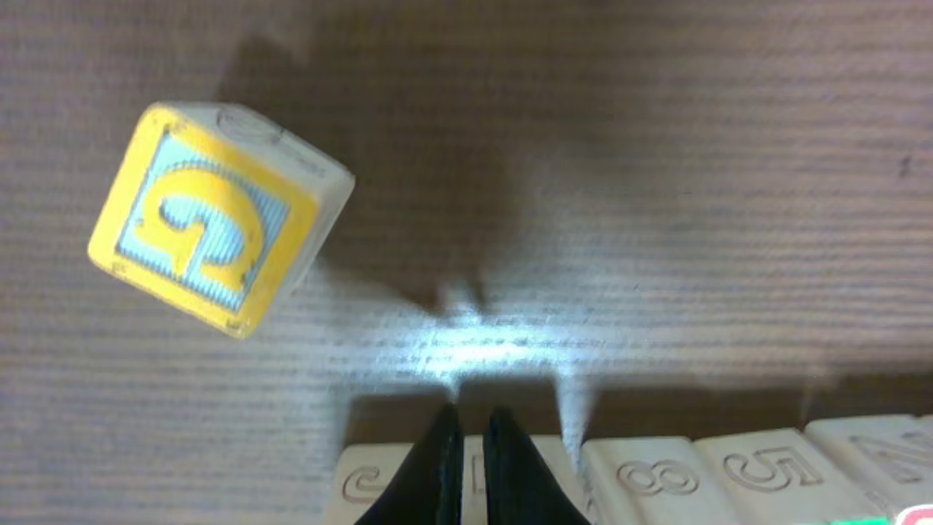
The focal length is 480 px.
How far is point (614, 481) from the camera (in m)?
0.110
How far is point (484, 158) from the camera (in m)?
0.106
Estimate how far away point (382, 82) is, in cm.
10.0
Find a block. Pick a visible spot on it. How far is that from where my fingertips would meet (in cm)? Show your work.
Where the fingertips would meet: at (464, 431), depth ≈ 9.5 cm
Block: at (656, 487), depth ≈ 10.7 cm
Ahead = object depth - fingertip depth = 10.7 - 9.5 = 1.2 cm
Right of the fingertips ≈ 4.4 cm
Down from the fingertips ≈ 1.8 cm
Total distance = √(ahead² + right² + down²) = √(1.2² + 4.4² + 1.8²) = 4.9 cm
